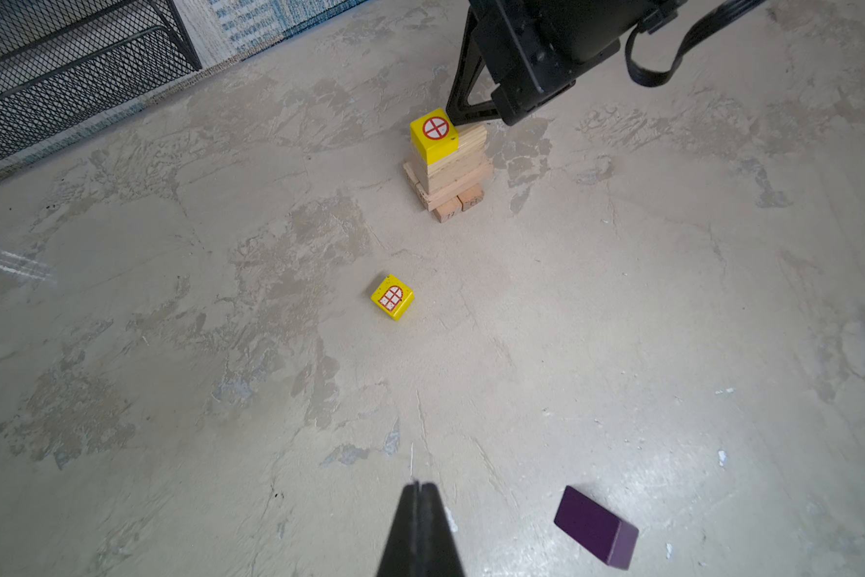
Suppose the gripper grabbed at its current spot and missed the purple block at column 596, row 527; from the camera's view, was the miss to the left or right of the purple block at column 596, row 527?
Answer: Left
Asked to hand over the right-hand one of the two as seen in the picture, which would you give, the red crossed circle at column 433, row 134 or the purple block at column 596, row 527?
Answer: The purple block
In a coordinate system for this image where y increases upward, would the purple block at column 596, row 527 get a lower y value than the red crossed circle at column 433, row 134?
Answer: Yes
